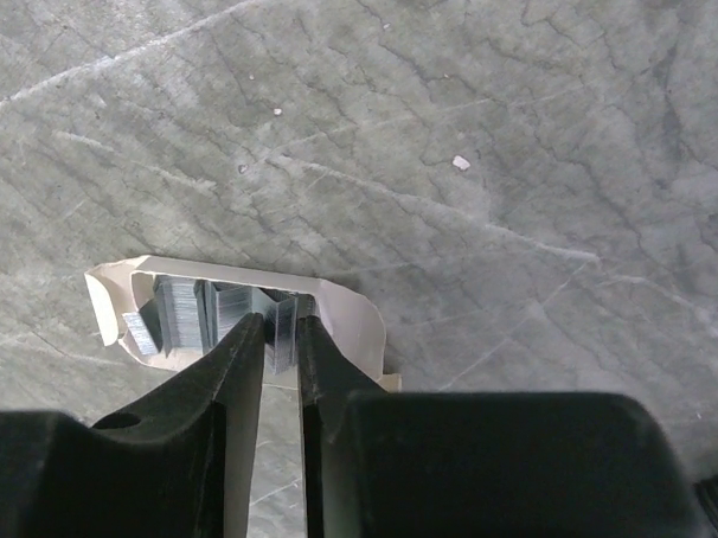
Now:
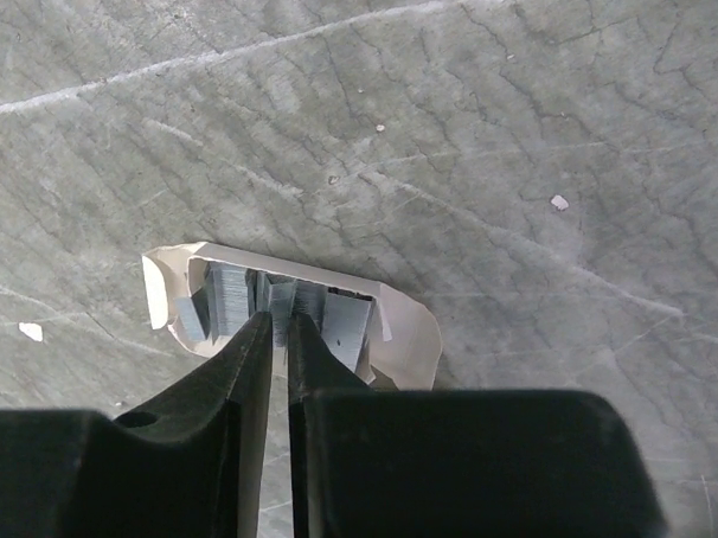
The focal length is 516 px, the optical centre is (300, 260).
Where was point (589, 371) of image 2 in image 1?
[522, 327]
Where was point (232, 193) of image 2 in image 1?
[150, 194]
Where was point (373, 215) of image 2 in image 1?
[287, 198]
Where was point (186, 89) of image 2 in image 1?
[88, 97]
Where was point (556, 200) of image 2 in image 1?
[457, 161]
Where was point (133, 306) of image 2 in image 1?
[76, 319]
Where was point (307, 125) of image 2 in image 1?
[208, 117]
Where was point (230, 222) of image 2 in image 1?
[153, 223]
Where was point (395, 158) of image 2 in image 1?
[297, 139]
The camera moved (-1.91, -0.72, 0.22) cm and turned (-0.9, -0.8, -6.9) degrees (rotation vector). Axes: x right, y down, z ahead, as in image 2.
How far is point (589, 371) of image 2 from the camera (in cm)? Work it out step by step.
In image 1: (522, 327)
Lens distortion: small
With the camera's turn undone = (522, 327) rotated by (0.9, 0.8, 6.9) degrees = (521, 346)
Disparity in x = 521 - 589 = -68 px
Pixels from centre = 521 - 300 = 221 px
Depth = (focal length · move right - pixels from centre · move ahead) / disparity = (516 · (-1.91) - 221 · 0.22) / (-68) = (-985.56 - 48.62) / (-68) = -1034.18 / (-68) = 15.2 cm
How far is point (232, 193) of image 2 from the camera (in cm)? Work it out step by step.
In image 1: (150, 194)
Lens distortion: small
With the camera's turn undone = (150, 194) rotated by (0.9, 0.8, 6.9) degrees = (167, 169)
Disparity in x = 167 - 232 = -65 px
Pixels from centre = 167 - 300 = -133 px
Depth = (focal length · move right - pixels from centre · move ahead) / disparity = (516 · (-1.91) - (-133) · 0.22) / (-65) = (-985.56 - (-29.26)) / (-65) = -956.3 / (-65) = 14.7 cm
